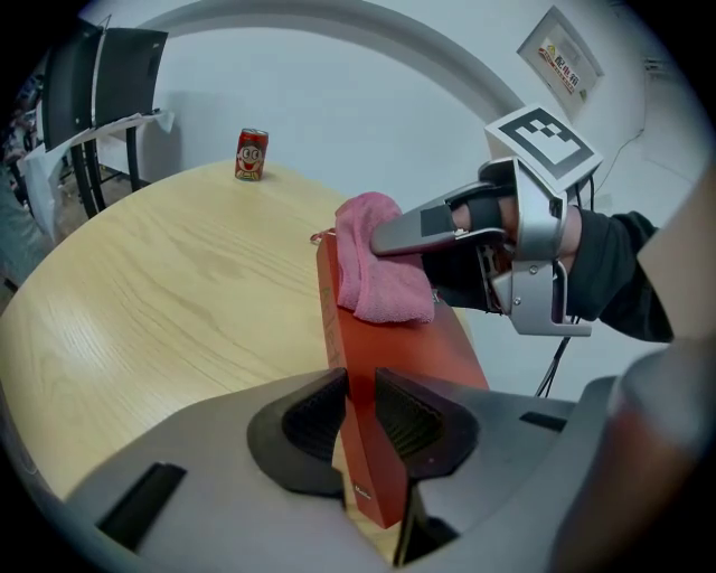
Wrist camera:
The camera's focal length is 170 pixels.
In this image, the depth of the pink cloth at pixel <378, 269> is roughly 5.5 inches.
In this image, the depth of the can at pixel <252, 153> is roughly 8.4 inches.
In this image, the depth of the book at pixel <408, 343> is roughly 5.6 inches.
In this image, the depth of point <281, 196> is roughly 10.3 inches.
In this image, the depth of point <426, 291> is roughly 5.5 inches.
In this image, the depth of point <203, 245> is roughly 5.4 inches.
